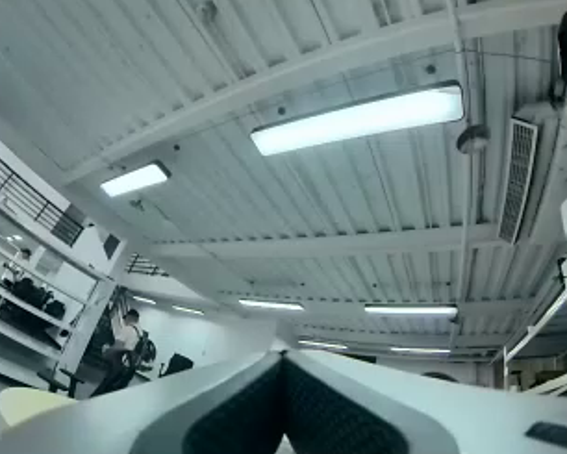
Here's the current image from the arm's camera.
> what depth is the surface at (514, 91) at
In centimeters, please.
It's roughly 133.4 cm from the lens.
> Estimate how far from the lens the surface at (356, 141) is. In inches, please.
The depth is 78.0 in.
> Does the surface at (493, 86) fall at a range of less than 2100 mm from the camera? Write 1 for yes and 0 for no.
1
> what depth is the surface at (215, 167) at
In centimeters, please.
I'd say 259.8 cm.
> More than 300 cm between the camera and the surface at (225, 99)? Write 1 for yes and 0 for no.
0
